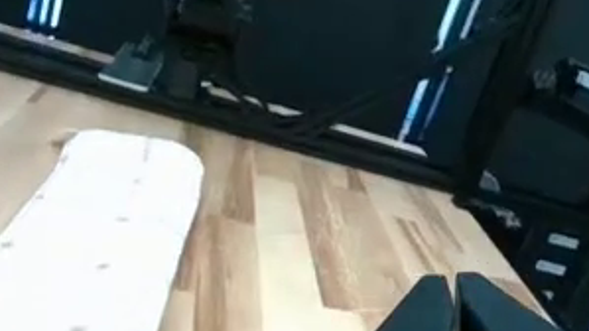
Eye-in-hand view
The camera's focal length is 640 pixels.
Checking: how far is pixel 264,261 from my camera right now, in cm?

48.6cm

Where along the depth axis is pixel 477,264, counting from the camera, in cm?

59.1cm

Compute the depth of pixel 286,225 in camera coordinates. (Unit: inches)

21.8in

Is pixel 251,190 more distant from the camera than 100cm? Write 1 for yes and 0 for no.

0

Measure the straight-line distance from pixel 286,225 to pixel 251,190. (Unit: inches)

2.7in

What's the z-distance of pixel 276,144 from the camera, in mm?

742mm

